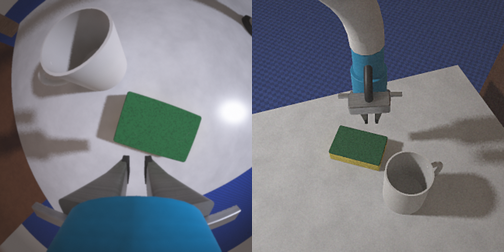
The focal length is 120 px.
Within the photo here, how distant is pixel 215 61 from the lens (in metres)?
0.15

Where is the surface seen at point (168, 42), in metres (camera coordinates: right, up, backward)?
(0.074, 0.152, -0.164)

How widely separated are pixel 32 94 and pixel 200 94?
0.36 m

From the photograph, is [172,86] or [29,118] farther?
[29,118]

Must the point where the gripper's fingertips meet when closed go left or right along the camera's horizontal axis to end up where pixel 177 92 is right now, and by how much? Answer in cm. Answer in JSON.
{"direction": "right", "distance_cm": 7.3}

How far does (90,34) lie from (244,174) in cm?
162.3

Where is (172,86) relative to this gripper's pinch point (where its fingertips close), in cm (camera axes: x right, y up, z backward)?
(6.5, 10.4, -6.1)

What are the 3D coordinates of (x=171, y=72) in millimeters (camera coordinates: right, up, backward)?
(76, 91, -172)

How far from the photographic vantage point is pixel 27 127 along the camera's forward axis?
0.23m

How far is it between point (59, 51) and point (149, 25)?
0.17 meters

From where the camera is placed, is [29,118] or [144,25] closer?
[144,25]

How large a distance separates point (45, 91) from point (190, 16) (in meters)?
0.36

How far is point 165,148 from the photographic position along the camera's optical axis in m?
0.16

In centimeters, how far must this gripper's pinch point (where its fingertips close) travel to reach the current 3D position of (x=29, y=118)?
28.2

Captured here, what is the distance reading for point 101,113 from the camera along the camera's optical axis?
0.20 m

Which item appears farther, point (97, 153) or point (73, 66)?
point (97, 153)

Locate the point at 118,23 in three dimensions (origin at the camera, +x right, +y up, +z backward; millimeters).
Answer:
(-19, 204, -170)

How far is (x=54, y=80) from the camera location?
15.3 cm

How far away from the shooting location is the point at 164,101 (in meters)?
0.18

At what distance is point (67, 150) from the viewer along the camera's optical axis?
0.713ft

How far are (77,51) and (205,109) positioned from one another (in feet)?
0.79

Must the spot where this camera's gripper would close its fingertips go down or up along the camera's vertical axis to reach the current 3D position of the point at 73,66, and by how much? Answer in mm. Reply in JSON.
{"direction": "up", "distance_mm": 136}

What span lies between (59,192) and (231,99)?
1.491ft

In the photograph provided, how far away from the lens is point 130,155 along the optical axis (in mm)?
200

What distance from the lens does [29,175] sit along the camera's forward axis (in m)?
0.34
